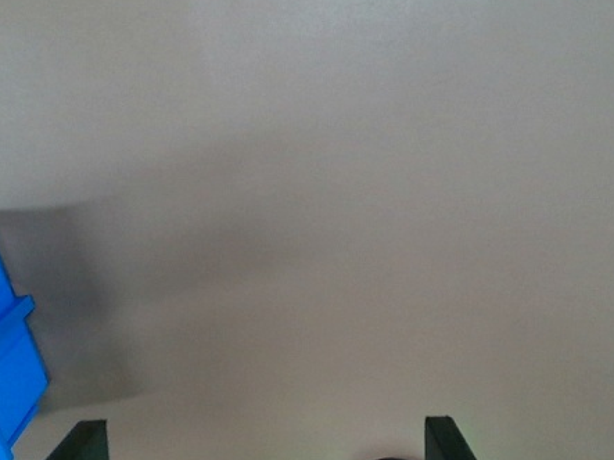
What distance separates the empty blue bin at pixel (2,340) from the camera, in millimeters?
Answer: 600 mm
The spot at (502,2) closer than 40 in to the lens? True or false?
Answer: true
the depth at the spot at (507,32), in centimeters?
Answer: 57.4 cm
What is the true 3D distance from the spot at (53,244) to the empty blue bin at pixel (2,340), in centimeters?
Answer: 12.1 cm
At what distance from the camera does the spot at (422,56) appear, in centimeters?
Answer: 58.0 cm
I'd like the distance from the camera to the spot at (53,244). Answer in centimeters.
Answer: 64.0 cm
